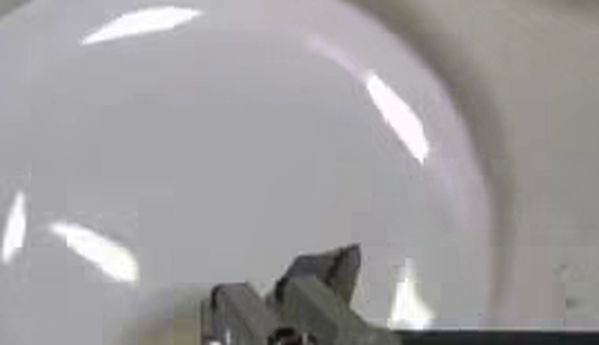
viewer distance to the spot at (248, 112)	421 mm
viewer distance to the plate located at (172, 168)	427 mm
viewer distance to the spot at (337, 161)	424 mm
